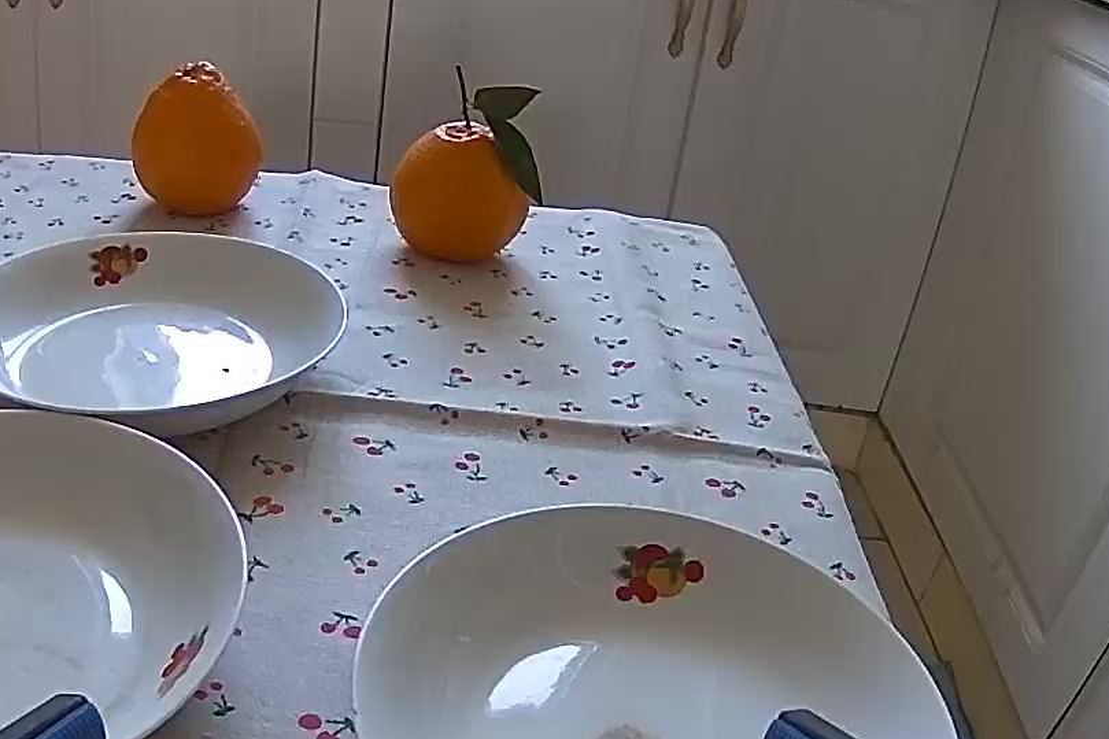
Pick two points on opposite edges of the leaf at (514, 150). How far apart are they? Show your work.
True size ≈ 5.4 cm
Edge pixels: (499, 119), (541, 204)
Size in the image = √((541 - 499)² + (204 - 119)²) = 95 px
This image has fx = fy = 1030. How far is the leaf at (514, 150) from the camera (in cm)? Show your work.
Depth = focal length × true size / size in the image = 1030 × 5.4 / 95 = 58.5 cm
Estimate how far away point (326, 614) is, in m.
0.340
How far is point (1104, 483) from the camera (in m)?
0.837
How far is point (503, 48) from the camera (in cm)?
115.5
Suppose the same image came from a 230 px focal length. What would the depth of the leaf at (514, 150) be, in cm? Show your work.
Depth = focal length × true size / size in the image = 230 × 5.4 / 95 = 13.1 cm
